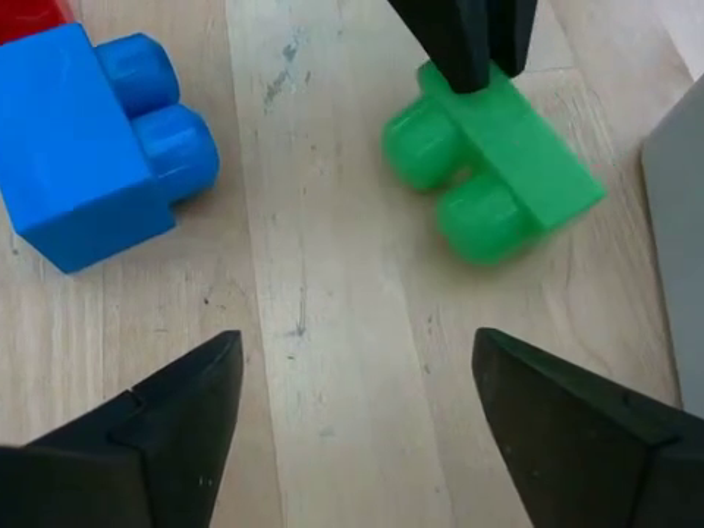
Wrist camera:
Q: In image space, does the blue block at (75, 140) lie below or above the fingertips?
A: Above
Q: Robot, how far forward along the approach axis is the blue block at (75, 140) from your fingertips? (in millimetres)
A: 40
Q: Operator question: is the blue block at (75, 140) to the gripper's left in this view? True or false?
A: True
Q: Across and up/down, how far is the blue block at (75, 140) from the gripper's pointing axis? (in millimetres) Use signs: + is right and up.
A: [-76, 42]
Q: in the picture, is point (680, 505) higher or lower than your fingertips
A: Lower
